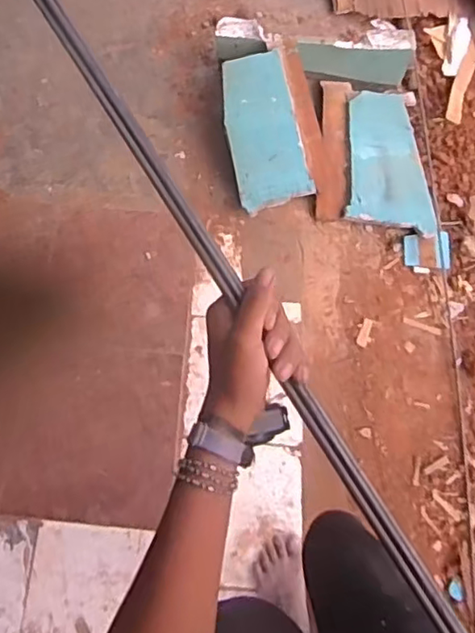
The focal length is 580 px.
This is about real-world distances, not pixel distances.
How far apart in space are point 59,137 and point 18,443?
861mm

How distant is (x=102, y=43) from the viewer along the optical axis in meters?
1.804

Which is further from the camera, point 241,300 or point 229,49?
point 229,49

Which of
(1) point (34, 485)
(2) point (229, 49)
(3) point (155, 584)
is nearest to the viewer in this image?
(3) point (155, 584)

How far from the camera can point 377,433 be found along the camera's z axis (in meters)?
1.584

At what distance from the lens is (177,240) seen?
1.618 meters

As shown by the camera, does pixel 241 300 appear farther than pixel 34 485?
No

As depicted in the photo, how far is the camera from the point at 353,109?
68.98 inches

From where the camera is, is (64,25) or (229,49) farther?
(229,49)

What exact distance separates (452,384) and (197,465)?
128.2cm

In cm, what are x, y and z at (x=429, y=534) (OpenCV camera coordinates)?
(43.1, 46.9, 153.8)

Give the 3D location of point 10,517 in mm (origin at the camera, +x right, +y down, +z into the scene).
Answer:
(-519, 425, 1400)

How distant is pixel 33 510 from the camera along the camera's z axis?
1409mm

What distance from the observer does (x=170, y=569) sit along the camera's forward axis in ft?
1.522

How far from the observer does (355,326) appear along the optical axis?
1.646 m

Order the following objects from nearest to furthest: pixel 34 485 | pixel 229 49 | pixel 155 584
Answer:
pixel 155 584, pixel 34 485, pixel 229 49

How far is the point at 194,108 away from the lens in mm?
1699

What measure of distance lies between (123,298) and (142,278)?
0.236 ft

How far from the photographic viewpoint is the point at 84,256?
1.565 meters

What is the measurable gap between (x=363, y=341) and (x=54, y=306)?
83.2 cm

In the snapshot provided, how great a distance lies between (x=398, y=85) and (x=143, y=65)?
848 millimetres

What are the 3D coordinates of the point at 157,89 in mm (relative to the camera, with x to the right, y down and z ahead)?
(-254, -719, 1689)

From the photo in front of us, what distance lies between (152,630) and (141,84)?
1.623 metres
